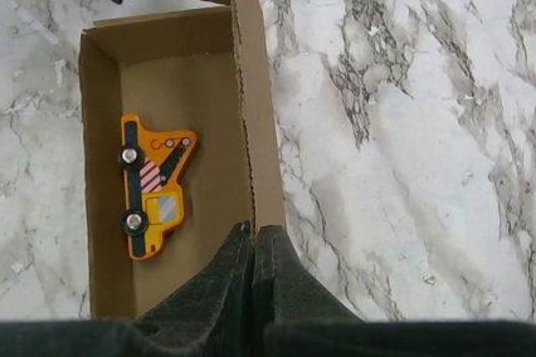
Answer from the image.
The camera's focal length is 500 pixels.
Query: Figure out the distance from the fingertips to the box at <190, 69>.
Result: 8.0 inches
